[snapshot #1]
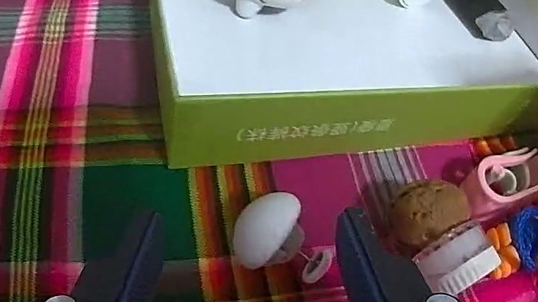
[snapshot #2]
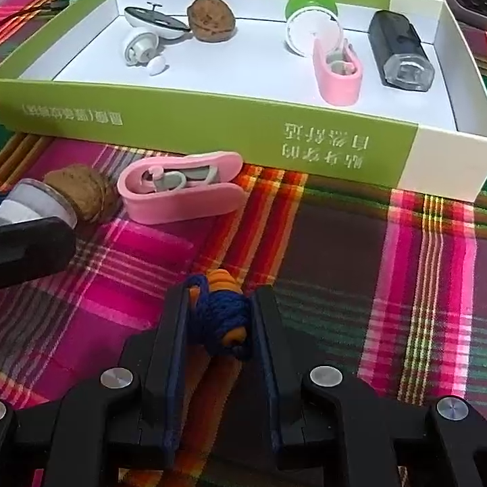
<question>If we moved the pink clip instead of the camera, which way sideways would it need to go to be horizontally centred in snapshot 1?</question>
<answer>left</answer>
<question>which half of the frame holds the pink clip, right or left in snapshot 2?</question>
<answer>left</answer>
